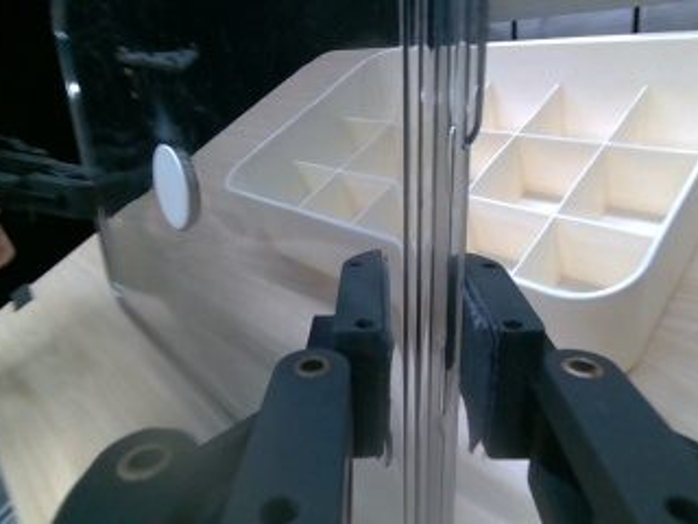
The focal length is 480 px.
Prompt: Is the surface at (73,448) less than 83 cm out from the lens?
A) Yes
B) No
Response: A

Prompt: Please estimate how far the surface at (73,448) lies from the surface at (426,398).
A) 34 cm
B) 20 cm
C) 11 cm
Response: A

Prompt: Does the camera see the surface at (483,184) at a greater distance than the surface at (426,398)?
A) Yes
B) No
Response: A

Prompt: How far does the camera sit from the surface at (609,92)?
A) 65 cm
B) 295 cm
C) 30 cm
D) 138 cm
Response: C

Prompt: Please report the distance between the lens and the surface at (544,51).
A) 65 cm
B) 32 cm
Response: B

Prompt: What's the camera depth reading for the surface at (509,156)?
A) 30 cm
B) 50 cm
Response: A

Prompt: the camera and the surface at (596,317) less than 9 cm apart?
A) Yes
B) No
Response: B

